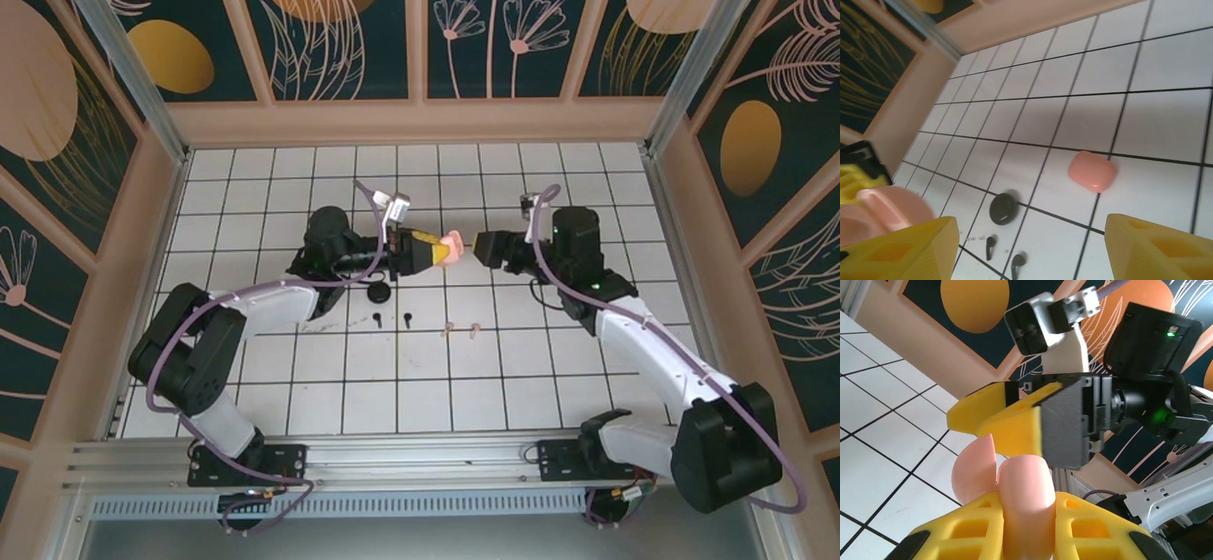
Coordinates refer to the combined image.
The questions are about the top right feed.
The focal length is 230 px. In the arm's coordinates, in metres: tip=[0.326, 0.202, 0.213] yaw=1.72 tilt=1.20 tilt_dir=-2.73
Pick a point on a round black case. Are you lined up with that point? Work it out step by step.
Round black case: at (1003, 208)
Spot straight below the gripper: (1145, 278)
Error right in the picture ~ -0.168 m
Error up in the picture ~ 0.103 m
Picture right, in the arm's axes = (cos(yaw), sin(yaw)) = (cos(1.72), sin(1.72)) = (-0.149, 0.989)
Picture up, in the arm's axes = (-sin(yaw), cos(yaw)) = (-0.989, -0.149)
Move = error right * picture right + error up * picture up = -0.168 * (-0.149, 0.989) + 0.103 * (-0.989, -0.149) = (-0.077, -0.181) m
New position = tip + move = (0.326, 0.202) + (-0.077, -0.181) = (0.249, 0.021) m
Length of the move = sqrt((-0.077)**2 + (-0.181)**2) = 0.197 m
Lined up (within 0.02 m)? 0.197 >= 0.02, so no
